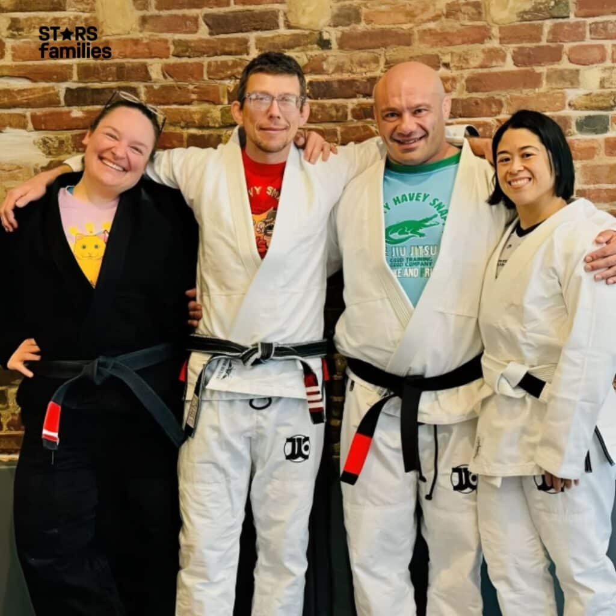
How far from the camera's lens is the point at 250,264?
1.80m

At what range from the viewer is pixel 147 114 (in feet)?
6.21

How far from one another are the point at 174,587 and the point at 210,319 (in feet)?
2.83

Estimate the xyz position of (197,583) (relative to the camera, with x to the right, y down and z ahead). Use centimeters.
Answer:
(-32, 81, 182)

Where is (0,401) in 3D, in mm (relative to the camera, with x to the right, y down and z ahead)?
(-1092, 333, 2205)

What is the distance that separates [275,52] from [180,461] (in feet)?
4.13

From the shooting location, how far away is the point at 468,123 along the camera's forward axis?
81.6 inches

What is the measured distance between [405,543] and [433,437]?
34 cm

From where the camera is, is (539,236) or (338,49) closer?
(539,236)

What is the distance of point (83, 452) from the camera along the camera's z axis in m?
1.86

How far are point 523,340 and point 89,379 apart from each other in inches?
48.2

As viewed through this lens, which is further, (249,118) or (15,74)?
(15,74)

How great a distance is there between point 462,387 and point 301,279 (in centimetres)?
57

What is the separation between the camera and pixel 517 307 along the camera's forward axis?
5.39ft

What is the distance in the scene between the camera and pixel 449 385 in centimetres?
180

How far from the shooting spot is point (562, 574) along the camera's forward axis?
165 centimetres

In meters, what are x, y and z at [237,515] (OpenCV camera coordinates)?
(-0.21, 0.62, 1.85)

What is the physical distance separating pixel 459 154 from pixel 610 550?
1355 mm

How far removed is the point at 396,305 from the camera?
179 centimetres

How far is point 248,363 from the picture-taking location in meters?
1.79
